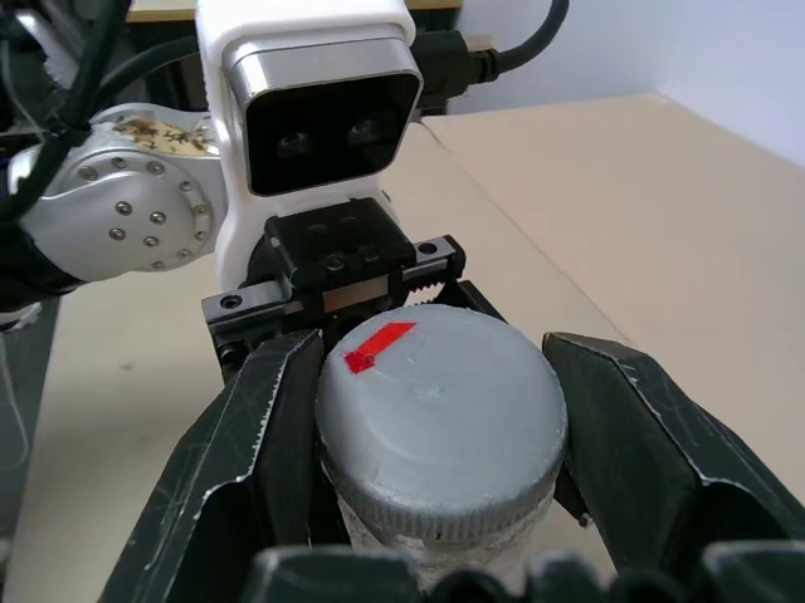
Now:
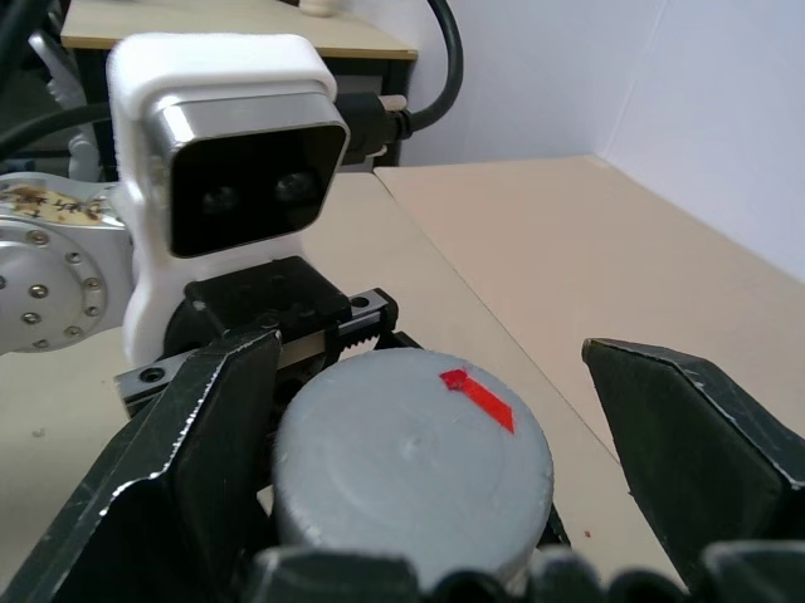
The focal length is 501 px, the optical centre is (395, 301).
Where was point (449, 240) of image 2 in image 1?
[502, 186]
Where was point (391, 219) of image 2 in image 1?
[443, 167]
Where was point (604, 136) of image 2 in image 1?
[666, 71]
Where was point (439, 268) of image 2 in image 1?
[492, 213]
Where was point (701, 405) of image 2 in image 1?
on the gripper
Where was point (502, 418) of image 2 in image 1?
moved
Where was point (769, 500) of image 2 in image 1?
on the gripper
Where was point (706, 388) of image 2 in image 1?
on the gripper
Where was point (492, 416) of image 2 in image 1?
moved
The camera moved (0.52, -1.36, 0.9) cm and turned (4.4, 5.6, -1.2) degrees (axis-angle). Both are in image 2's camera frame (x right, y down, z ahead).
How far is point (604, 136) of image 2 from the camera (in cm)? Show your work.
Same point in image 1: (666, 71)
Lens distortion: small
Corrected for the turn = (666, 71) rotated by (-4.4, -5.6, 1.2) degrees = (603, 130)
Parallax in y = 130 - 136 = -6 px, too small to triangulate
Estimated depth ≈ 76.1 cm
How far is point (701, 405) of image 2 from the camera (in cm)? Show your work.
Same point in image 1: it moves with the camera, so can't triangulate
Estimated depth ≈ 6.9 cm
